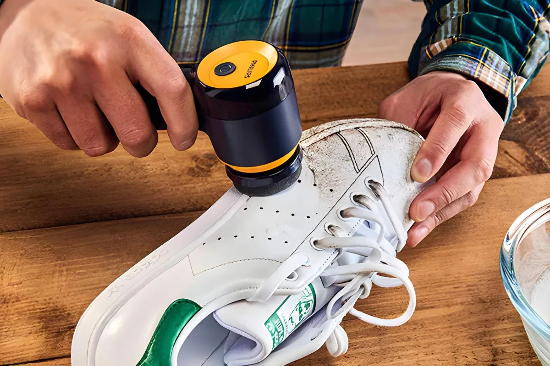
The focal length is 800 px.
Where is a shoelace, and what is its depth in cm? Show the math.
Position in the image: (355, 272)
Edge pixels: (325, 343), (393, 209)
Apparent size = √((393 - 325)² + (343 - 209)²) = 150 px
Physical size ≈ 10.0 cm
Depth = focal length · physical size / apparent size = 800 · 10.0 / 150 = 53.3 cm
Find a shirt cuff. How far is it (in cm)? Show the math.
Position in the image: (476, 70)
Edge pixels: (429, 45), (517, 93)
Apparent size = √((517 - 429)² + (93 - 45)²) = 100 px
Physical size ≈ 8.3 cm
Depth = focal length · physical size / apparent size = 800 · 8.3 / 100 = 66.4 cm
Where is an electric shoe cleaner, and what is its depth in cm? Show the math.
Position in the image: (245, 115)
Edge pixels: (217, 49), (280, 190)
Apparent size = √((280 - 217)² + (190 - 49)²) = 154 px
Physical size ≈ 9.6 cm
Depth = focal length · physical size / apparent size = 800 · 9.6 / 154 = 49.9 cm
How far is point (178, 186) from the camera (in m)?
0.642
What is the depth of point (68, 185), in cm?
64.1
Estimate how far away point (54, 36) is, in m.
0.508
